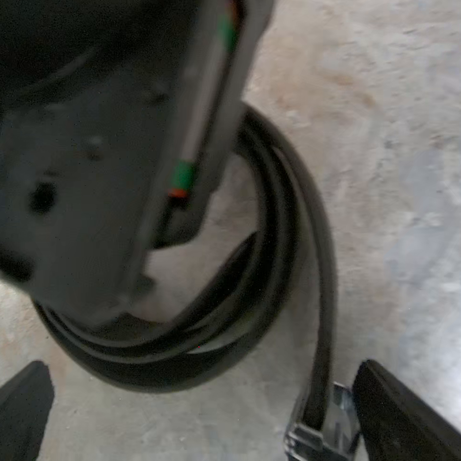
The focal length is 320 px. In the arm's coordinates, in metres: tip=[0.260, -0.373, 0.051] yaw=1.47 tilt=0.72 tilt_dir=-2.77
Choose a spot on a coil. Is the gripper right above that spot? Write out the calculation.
Coil: pixel (196, 350)
Going straight down, the gripper lands at: (235, 339)
Offset right in the image: about -0.017 m
Offset up in the image: about -0.006 m
Image right, in the arm's axes = (cos(yaw), sin(yaw)) = (cos(1.47), sin(1.47)) = (0.101, 0.995)
Image up, in the arm's axes = (-sin(yaw), cos(yaw)) = (-0.995, 0.101)
Move = offset right * image right + offset up * image up = -0.017 * (0.101, 0.995) + (-0.006) * (-0.995, 0.101) = (0.004, -0.018) m
Target = tip + move = (0.260, -0.373) + (0.004, -0.018) = (0.264, -0.391) m
Distance to move = sqrt(0.004^2 + (-0.018)^2) = 0.018 m
Lined up (within 0.02 m)? 0.018 < 0.02, so yes
